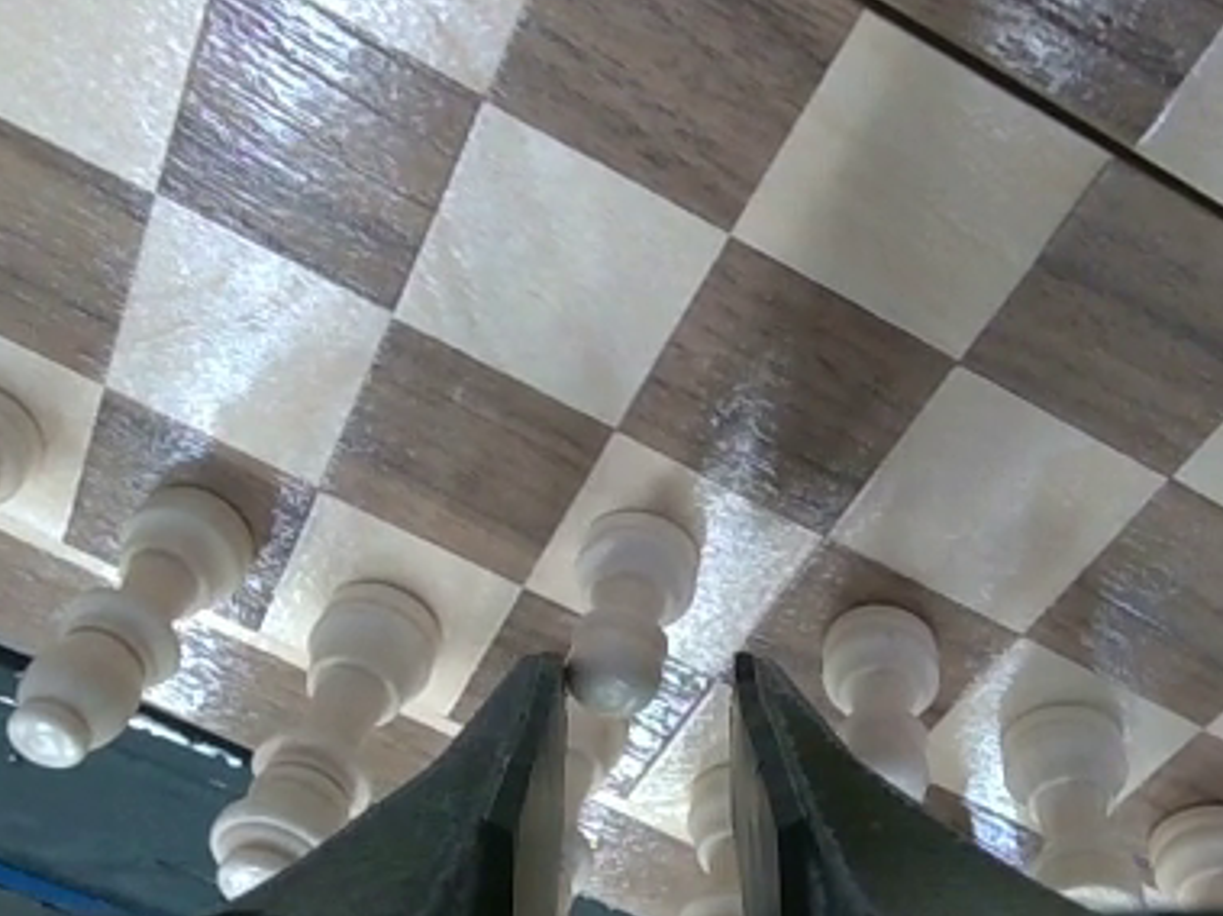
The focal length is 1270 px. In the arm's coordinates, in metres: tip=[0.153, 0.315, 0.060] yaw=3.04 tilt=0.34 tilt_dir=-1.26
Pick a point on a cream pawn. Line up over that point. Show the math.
Cream pawn: at (630, 578)
Where the gripper would land: (643, 685)
Offset right in the image ~ -0.004 m
Offset up in the image ~ 0.006 m
Image right, in the arm's axes = (cos(yaw), sin(yaw)) = (cos(3.04), sin(3.04)) = (-0.995, 0.101)
Image up, in the arm's axes = (-sin(yaw), cos(yaw)) = (-0.101, -0.995)
Move = offset right * image right + offset up * image up = -0.004 * (-0.995, 0.101) + 0.006 * (-0.101, -0.995) = (0.003, -0.006) m
Goal = tip + move = (0.153, 0.315) + (0.003, -0.006) = (0.156, 0.309) m
Distance to move = sqrt(0.003**2 + (-0.006)**2) = 0.007 m
Lined up before the move (within 0.02 m)? 0.007 < 0.02, so yes
